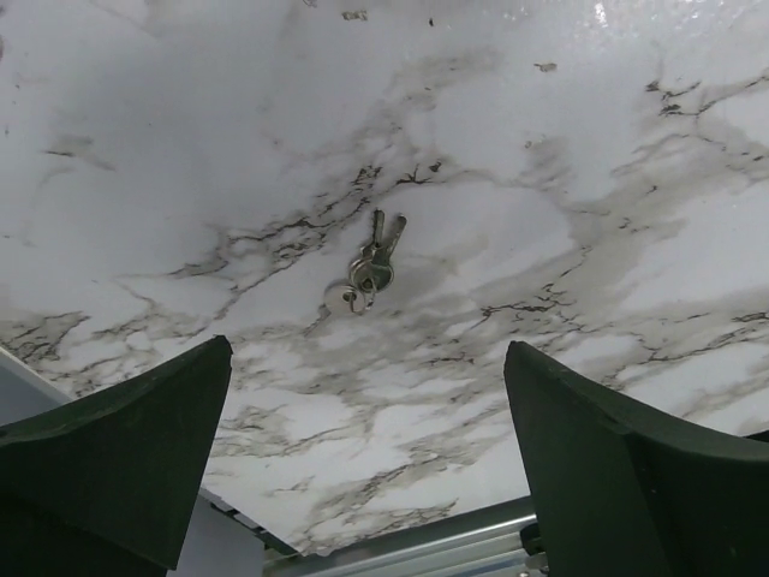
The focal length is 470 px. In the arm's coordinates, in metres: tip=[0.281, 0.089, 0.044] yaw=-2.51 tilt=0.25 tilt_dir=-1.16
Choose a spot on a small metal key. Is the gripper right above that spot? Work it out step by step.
Small metal key: pixel (373, 273)
Where the gripper would land: (365, 293)
Error right in the image ≈ 0.003 m
Error up in the image ≈ 0.009 m
Image right, in the arm's axes = (cos(yaw), sin(yaw)) = (cos(-2.51), sin(-2.51)) = (-0.807, -0.590)
Image up, in the arm's axes = (-sin(yaw), cos(yaw)) = (0.590, -0.807)
Move = error right · image right + error up · image up = 0.003 · (-0.807, -0.590) + 0.009 · (0.590, -0.807) = (0.003, -0.009) m
Target = tip + move = (0.281, 0.089) + (0.003, -0.009) = (0.284, 0.080) m
Length of the move = √(0.003² + (-0.009)²) = 0.009 m
Lined up (within 0.02 m)? 0.009 < 0.02, so yes
